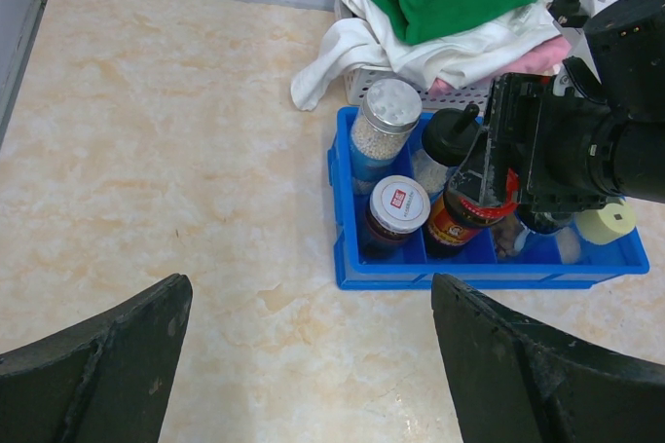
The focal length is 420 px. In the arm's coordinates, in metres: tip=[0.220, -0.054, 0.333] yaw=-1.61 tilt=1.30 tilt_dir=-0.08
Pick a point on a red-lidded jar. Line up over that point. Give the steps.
Red-lidded jar: at (459, 218)
Where the gripper would land: (260, 372)
Error right in the image: about 0.188 m
Error up in the image: about 0.144 m
Image right, in the arm's axes = (cos(yaw), sin(yaw)) = (cos(-1.61), sin(-1.61)) = (-0.039, -0.999)
Image up, in the arm's axes = (-sin(yaw), cos(yaw)) = (0.999, -0.039)
Move = error right * image right + error up * image up = 0.188 * (-0.039, -0.999) + 0.144 * (0.999, -0.039) = (0.137, -0.193) m
Target = tip + move = (0.220, -0.054) + (0.137, -0.193) = (0.357, -0.247) m
Distance to move = sqrt(0.137^2 + (-0.193)^2) = 0.237 m
Already lined up (within 0.02 m)? 0.237 >= 0.02, so no
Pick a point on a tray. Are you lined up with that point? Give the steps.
Tray: at (404, 272)
Where the gripper would land: (260, 372)
Error right in the image: about 0.133 m
Error up in the image: about 0.089 m
Image right, in the arm's axes = (cos(yaw), sin(yaw)) = (cos(-1.61), sin(-1.61)) = (-0.039, -0.999)
Image up, in the arm's axes = (-sin(yaw), cos(yaw)) = (0.999, -0.039)
Move = error right * image right + error up * image up = 0.133 * (-0.039, -0.999) + 0.089 * (0.999, -0.039) = (0.084, -0.136) m
Target = tip + move = (0.220, -0.054) + (0.084, -0.136) = (0.304, -0.190) m
Distance to move = sqrt(0.084^2 + (-0.136)^2) = 0.160 m
Lined up (within 0.02 m)? 0.160 >= 0.02, so no
